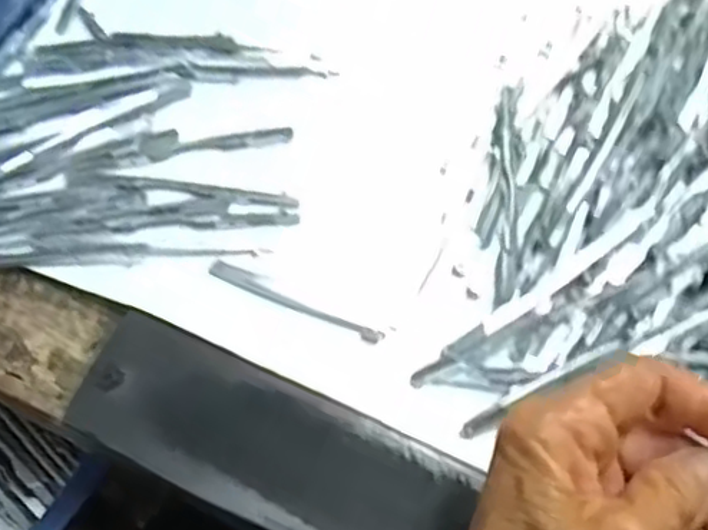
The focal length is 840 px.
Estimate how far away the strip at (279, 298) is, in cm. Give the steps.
Opposite edges: (211, 265), (380, 340)
True size ≈ 7.7 cm
Size in pixels = √((380 − 211)² + (340 − 265)²) = 185 px
Distance = focal length × true size / size in pixels = 840 × 7.7 / 185 = 35.0 cm
